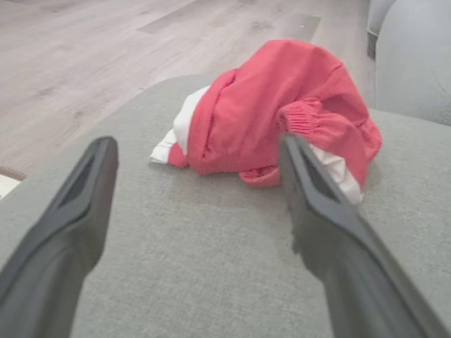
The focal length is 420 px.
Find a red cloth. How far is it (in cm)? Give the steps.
Pixel: (286, 92)
Edge pixels: (194, 113), (368, 113)
Apparent size = 368 - 194 = 174 px
Real size: about 13.2 cm
Distance from the camera = focal length * real size / apparent size = 420 * 13.2 / 174 = 31.9 cm
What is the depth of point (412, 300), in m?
0.061
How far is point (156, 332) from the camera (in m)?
0.225
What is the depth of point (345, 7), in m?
2.808
